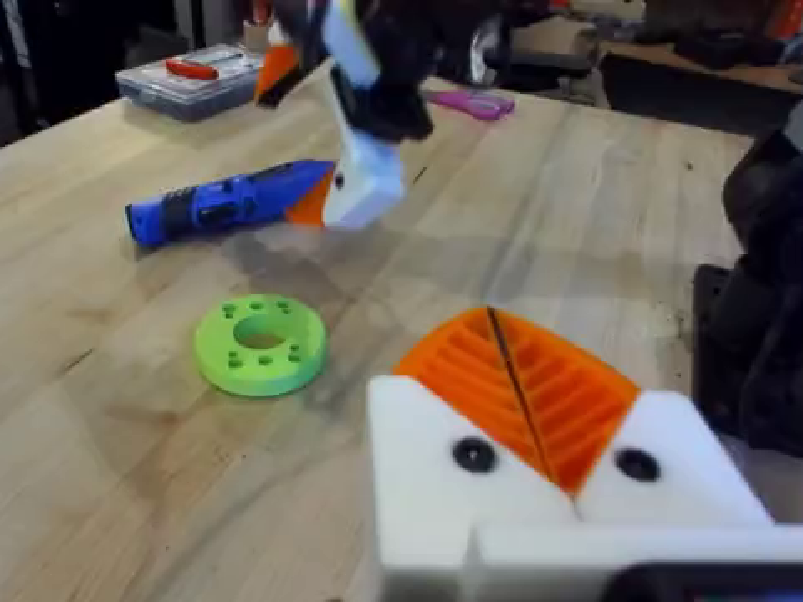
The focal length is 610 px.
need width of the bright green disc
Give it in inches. 3.5 inches.
